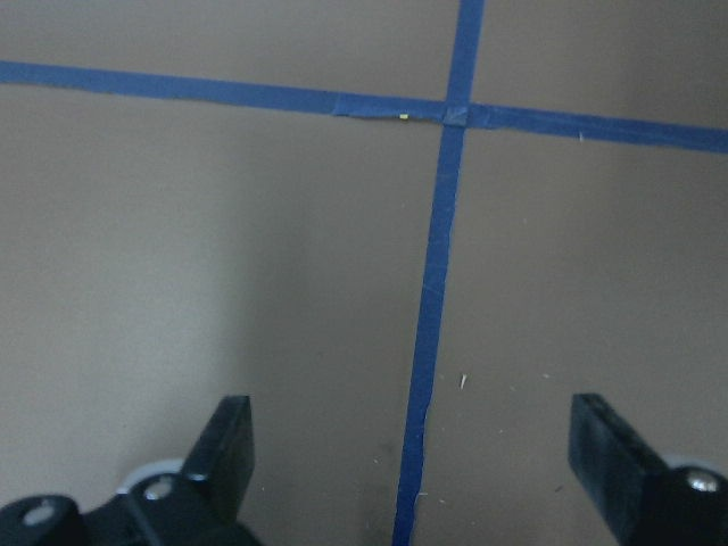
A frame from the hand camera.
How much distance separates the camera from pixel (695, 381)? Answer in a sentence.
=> From the viewpoint of this photo, pixel (695, 381) is 9.0 in away.
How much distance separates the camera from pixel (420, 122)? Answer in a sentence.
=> From the viewpoint of this photo, pixel (420, 122) is 8.8 in away.
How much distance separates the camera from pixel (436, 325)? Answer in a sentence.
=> From the viewpoint of this photo, pixel (436, 325) is 9.1 in away.
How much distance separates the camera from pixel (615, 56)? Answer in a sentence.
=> From the viewpoint of this photo, pixel (615, 56) is 8.6 in away.
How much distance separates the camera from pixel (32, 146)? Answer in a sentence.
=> From the viewpoint of this photo, pixel (32, 146) is 9.0 in away.
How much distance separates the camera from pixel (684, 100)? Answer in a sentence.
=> From the viewpoint of this photo, pixel (684, 100) is 8.6 in away.
